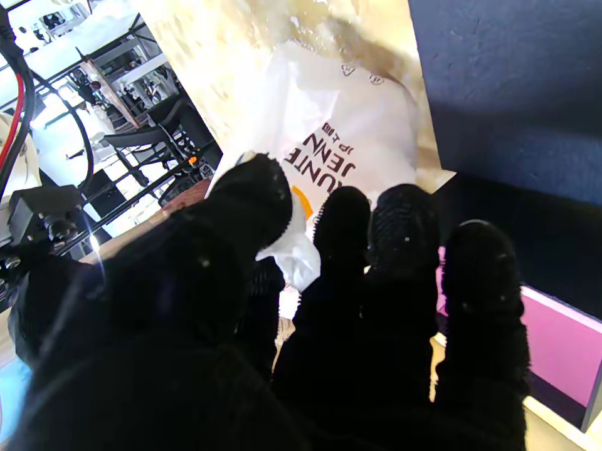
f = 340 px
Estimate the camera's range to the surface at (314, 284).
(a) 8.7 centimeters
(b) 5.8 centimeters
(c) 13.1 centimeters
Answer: c
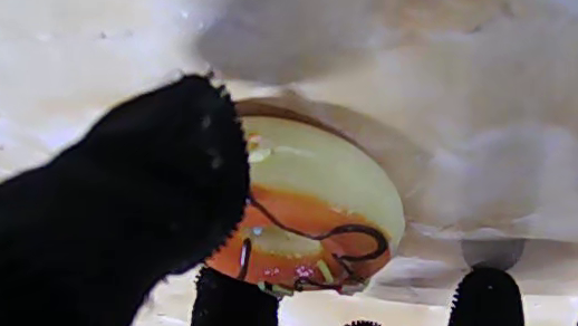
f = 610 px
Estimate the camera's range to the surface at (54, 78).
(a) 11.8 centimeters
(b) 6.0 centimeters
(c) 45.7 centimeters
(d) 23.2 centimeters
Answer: a
